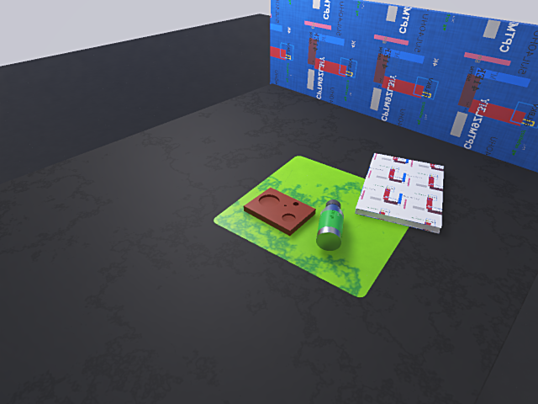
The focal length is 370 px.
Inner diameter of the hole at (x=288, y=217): 2.7cm
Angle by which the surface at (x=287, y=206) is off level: 0 degrees
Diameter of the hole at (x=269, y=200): 4.3cm
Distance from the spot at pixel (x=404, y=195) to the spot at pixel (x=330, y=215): 20.3cm
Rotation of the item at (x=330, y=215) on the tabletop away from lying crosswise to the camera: 77 degrees
